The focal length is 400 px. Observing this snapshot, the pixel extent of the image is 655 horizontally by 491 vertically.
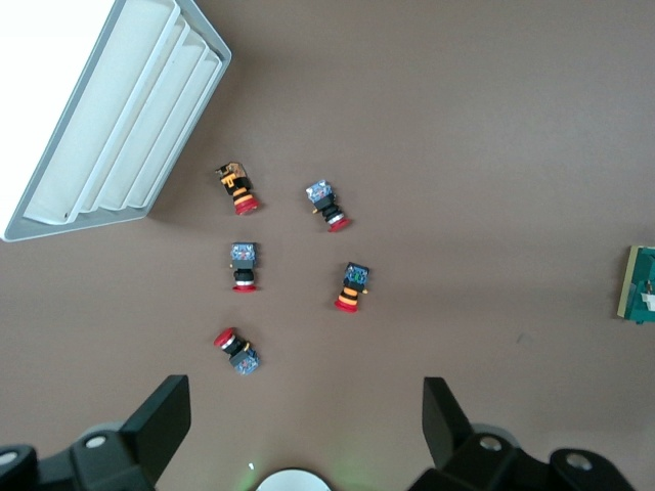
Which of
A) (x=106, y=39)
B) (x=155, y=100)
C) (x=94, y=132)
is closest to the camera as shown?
(x=106, y=39)

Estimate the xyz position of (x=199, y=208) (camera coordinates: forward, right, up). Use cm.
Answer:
(63.4, -21.1, 6.7)

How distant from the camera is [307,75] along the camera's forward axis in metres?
0.603

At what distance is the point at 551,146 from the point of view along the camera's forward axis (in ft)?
2.046

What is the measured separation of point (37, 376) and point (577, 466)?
830 millimetres

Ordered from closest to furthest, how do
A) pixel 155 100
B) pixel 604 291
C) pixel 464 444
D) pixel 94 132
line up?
pixel 464 444 < pixel 94 132 < pixel 155 100 < pixel 604 291

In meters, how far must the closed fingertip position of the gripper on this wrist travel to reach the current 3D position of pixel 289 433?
0.600

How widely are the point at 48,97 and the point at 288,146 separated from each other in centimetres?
33.7

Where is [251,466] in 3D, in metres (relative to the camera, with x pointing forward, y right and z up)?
(0.710, -0.143, -0.391)

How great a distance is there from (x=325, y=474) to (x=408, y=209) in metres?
0.496

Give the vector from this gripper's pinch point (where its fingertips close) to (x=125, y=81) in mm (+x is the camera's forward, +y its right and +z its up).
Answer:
(221, -191, 228)

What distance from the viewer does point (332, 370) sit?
2.236ft

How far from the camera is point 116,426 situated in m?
0.693

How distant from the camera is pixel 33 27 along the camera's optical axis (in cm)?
32.3

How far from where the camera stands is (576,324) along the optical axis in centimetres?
67.1

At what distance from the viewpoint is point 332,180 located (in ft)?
2.065

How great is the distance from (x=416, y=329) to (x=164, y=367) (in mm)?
435

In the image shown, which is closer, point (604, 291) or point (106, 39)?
point (106, 39)

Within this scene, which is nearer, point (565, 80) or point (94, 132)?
point (94, 132)

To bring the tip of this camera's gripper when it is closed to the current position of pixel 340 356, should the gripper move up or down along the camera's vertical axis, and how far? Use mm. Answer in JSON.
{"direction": "down", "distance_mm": 120}

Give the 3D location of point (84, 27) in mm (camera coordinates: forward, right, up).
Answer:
(323, -202, 183)

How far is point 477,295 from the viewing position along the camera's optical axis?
26.07 inches

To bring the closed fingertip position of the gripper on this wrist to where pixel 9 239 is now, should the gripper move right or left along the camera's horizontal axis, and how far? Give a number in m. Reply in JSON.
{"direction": "left", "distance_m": 0.283}

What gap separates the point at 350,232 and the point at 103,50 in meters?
0.406

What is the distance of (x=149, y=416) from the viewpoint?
0.392ft

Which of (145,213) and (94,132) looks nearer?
(94,132)

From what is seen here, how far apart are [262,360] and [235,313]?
0.094 m
